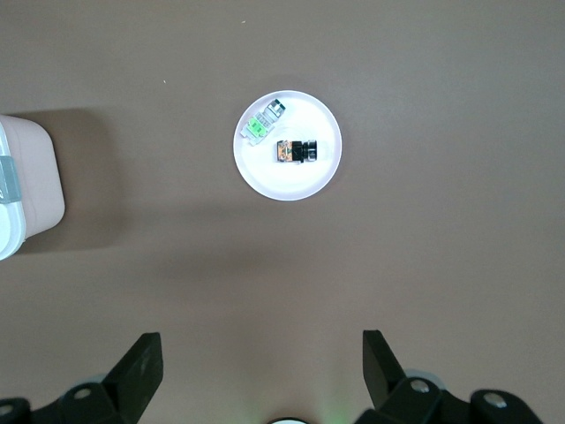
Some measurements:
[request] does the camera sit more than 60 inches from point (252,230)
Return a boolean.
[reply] False
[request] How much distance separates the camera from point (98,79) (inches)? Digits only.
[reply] 23.3
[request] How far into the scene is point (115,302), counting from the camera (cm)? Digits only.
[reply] 66.6
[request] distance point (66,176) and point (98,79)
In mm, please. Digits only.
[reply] 185
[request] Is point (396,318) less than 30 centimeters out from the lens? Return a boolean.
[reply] False
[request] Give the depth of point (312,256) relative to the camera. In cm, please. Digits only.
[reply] 63.1
